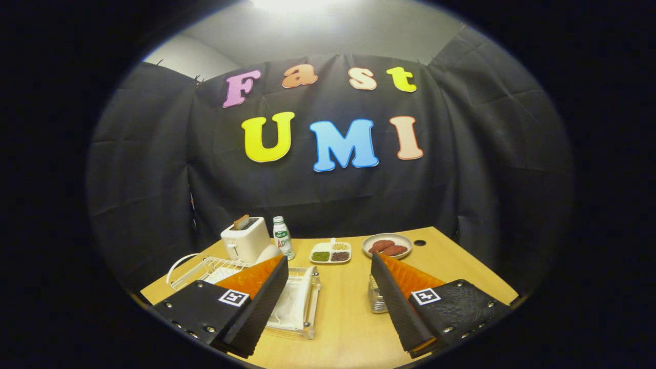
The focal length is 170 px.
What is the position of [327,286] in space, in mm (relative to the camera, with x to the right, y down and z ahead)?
(-13, 297, 389)

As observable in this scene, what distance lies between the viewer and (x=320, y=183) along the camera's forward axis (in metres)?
0.860

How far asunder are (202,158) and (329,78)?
0.964m

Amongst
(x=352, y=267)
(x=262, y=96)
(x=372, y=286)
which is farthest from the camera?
(x=262, y=96)

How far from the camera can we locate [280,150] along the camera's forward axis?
2.724 ft

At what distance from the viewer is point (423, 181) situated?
0.864 metres

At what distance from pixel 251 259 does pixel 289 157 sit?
59.1 centimetres

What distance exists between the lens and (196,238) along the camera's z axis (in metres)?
0.809

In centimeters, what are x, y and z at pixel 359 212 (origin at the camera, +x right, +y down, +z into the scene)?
(14.1, 13.0, 88.1)

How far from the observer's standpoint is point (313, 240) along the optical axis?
739 millimetres

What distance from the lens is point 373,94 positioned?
832mm

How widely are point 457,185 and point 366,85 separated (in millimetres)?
892

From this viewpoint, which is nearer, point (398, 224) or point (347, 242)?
point (347, 242)

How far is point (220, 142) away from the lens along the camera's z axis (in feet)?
2.602

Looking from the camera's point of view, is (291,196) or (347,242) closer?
(347,242)

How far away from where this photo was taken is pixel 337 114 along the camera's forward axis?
831 millimetres

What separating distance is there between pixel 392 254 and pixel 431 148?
74.8cm

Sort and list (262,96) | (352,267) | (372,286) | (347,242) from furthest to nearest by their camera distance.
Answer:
(262,96)
(347,242)
(352,267)
(372,286)

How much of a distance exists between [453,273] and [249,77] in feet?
4.998

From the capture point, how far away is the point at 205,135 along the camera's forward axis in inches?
30.60

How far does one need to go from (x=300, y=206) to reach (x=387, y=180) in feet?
1.611

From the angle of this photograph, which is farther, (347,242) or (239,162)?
(239,162)

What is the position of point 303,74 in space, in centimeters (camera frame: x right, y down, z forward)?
(-18.1, -84.0, 78.9)
